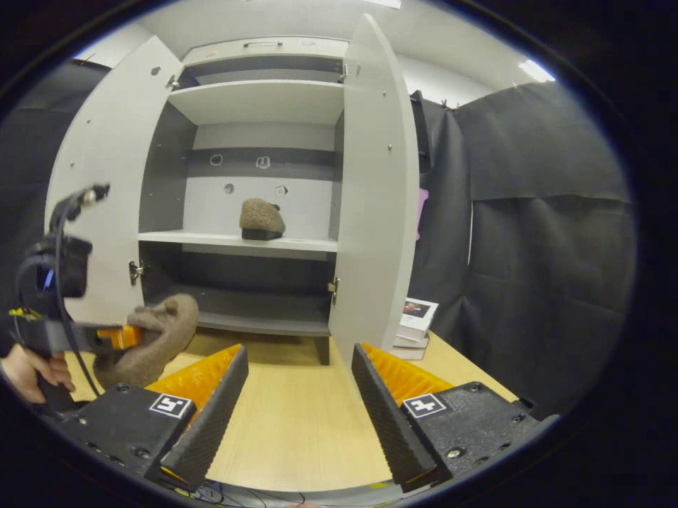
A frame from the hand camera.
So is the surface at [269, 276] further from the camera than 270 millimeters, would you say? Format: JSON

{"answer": true}

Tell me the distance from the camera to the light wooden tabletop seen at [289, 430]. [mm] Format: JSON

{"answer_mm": 246}

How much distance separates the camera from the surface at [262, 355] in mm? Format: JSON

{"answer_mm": 459}

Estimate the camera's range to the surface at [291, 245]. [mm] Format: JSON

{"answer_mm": 421}

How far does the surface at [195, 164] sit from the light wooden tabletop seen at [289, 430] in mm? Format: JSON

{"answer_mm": 855}

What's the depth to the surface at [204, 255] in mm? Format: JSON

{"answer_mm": 603}

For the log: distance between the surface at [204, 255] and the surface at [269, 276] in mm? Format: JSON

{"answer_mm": 220}

